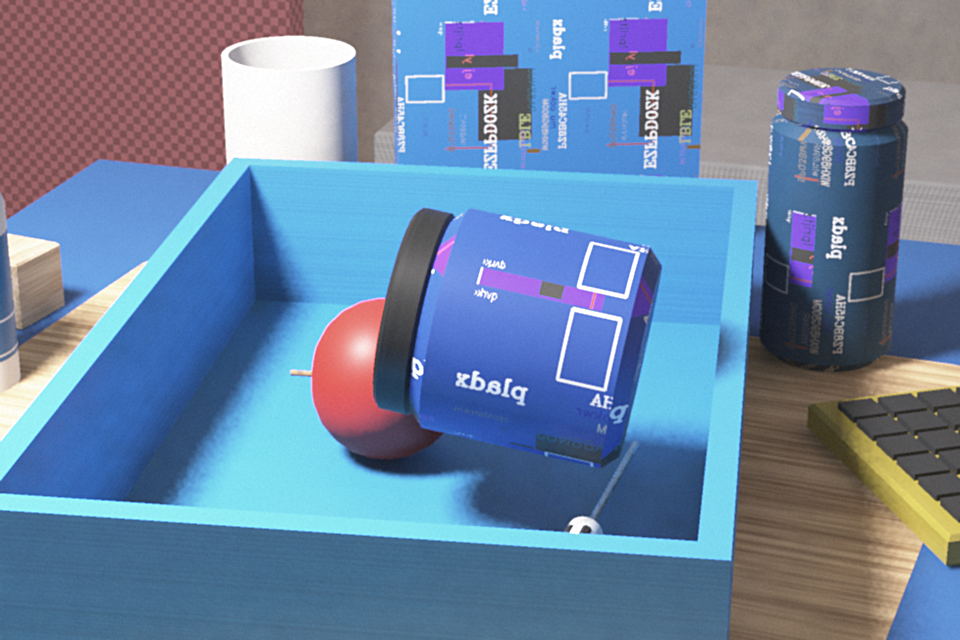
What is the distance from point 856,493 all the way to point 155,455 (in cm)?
29.7

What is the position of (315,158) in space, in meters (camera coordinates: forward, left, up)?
(1.091, 0.086, 0.084)

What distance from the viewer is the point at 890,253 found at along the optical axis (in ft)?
3.18

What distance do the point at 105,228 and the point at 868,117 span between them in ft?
1.48

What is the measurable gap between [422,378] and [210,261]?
221 millimetres

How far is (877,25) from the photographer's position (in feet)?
12.42

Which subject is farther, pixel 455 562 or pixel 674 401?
pixel 674 401

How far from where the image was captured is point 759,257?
3.699 feet

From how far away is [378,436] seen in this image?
86.3 centimetres

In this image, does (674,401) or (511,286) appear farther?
(674,401)

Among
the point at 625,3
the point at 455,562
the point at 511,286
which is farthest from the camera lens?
the point at 625,3

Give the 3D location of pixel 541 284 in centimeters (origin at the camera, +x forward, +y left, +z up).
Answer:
(77.6, -2.3, 1.3)

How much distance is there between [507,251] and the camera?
0.79 metres

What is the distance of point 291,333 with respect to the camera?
3.352ft

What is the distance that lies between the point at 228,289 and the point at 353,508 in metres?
0.19

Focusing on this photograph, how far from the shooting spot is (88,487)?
0.81 meters

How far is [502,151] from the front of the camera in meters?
1.10

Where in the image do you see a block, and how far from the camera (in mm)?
(35, 279), 1035 mm
